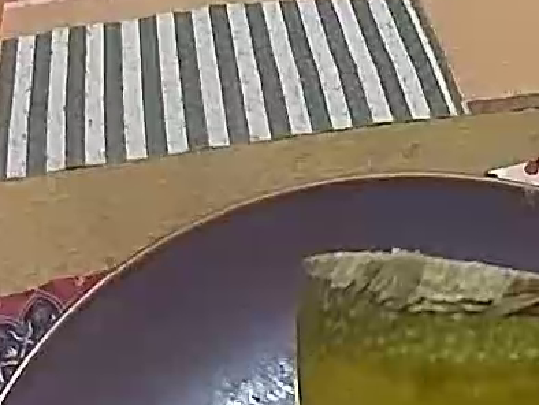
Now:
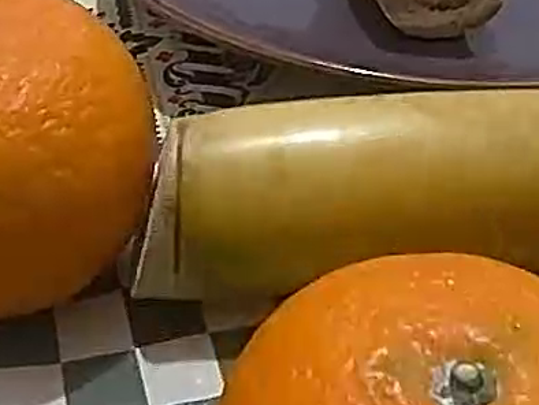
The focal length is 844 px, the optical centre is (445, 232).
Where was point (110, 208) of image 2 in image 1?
out of view
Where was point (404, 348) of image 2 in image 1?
out of view
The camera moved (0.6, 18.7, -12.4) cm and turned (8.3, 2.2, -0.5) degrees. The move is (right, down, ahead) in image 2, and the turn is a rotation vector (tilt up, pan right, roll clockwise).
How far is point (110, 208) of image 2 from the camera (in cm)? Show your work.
Same point in image 1: out of view, so can't triangulate
Estimated depth ~ 13.8 cm
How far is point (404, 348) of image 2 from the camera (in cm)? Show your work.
Same point in image 1: out of view, so can't triangulate
Estimated depth ~ 10.2 cm
